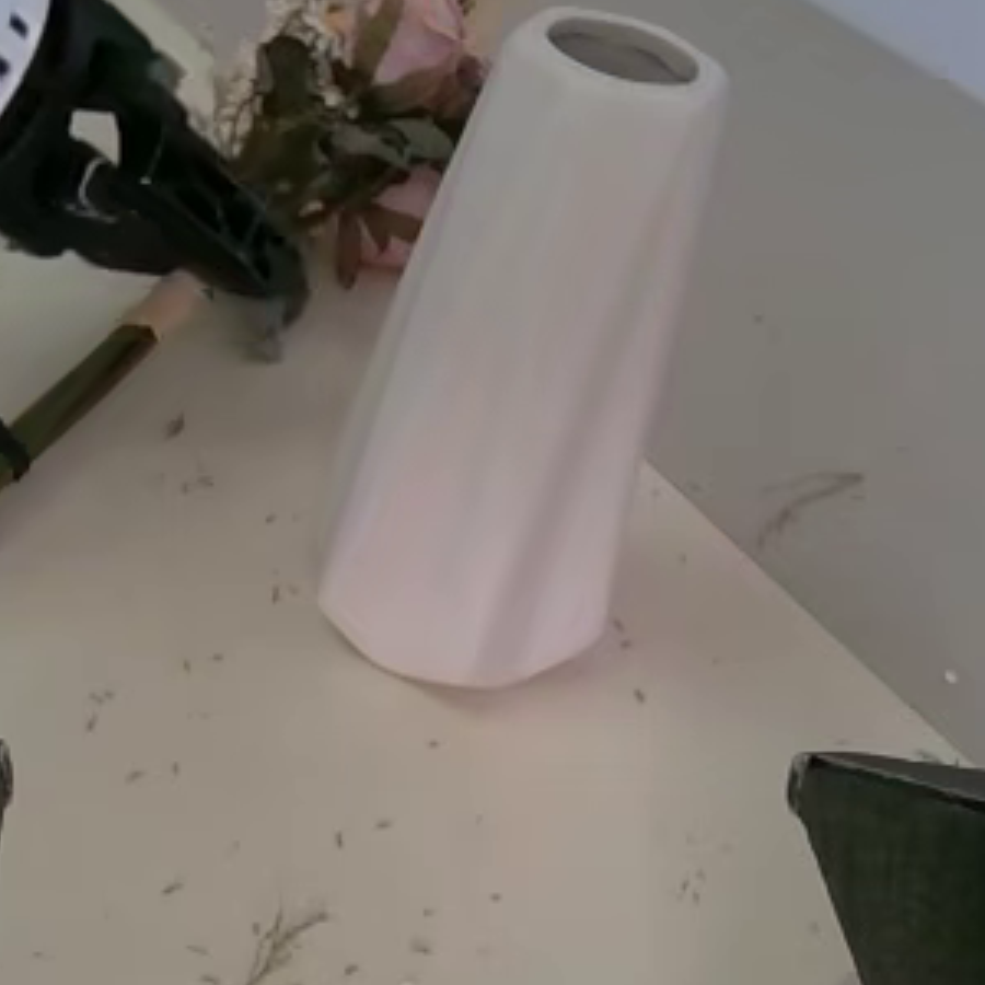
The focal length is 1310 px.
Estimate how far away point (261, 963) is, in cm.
25.7
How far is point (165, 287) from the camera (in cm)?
36.3
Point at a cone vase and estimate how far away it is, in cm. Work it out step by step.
Position in the image: (520, 362)
Edges: (437, 685), (598, 11)
Size in the image = sqrt((598 - 437)^2 + (685 - 11)^2) = 693 px
Actual size ≈ 14.4 cm
Distance from the camera = focal length * actual size / size in the image = 1310 * 14.4 / 693 = 27.2 cm
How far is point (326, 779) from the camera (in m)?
0.290
